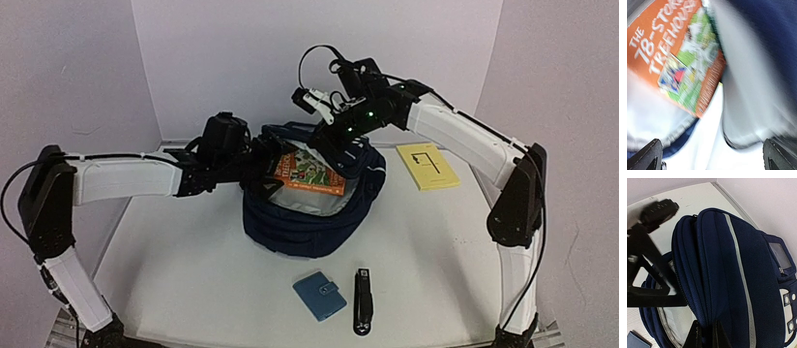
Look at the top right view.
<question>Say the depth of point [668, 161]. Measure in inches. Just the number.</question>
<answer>14.1</answer>
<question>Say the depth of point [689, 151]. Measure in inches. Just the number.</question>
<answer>18.6</answer>
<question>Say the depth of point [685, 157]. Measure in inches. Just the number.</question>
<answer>17.7</answer>
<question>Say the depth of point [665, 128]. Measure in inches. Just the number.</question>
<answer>7.4</answer>
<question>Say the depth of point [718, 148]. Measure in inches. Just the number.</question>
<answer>27.2</answer>
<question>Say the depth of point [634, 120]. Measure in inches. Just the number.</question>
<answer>5.3</answer>
